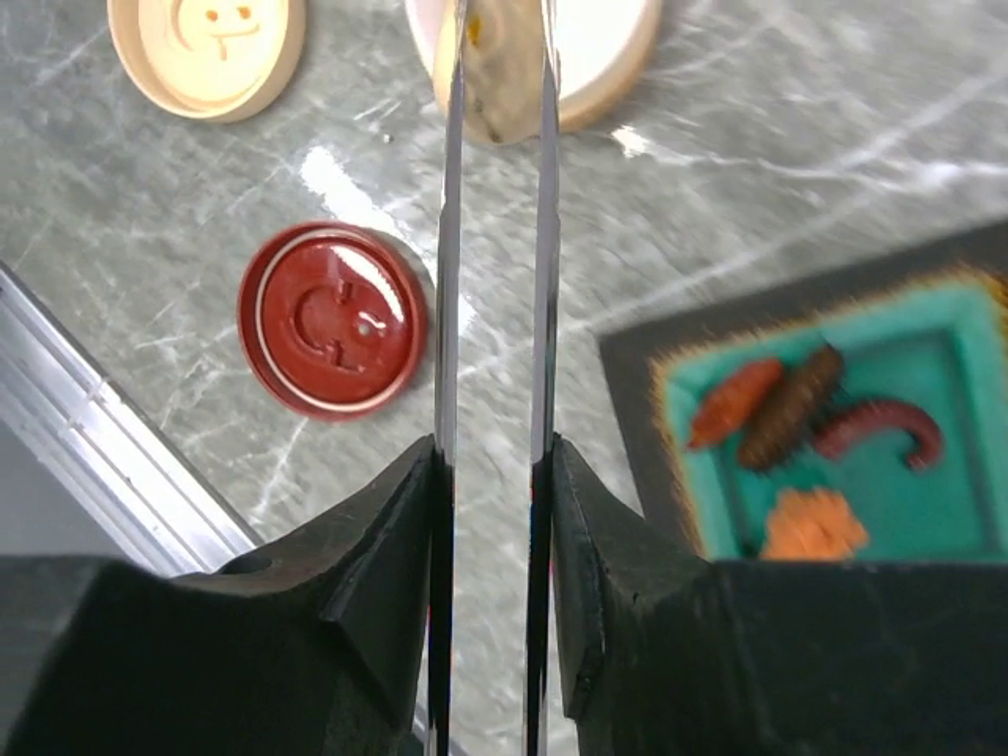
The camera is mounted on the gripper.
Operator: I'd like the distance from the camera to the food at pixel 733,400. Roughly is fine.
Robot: 31 cm.
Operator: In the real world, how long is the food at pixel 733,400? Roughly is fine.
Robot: 6 cm.
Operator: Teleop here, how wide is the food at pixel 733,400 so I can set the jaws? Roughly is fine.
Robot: 2 cm.
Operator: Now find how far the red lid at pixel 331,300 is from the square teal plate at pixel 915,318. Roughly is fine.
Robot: 31 cm.
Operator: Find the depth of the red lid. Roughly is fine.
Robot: 37 cm.
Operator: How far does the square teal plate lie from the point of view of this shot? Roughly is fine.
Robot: 29 cm.
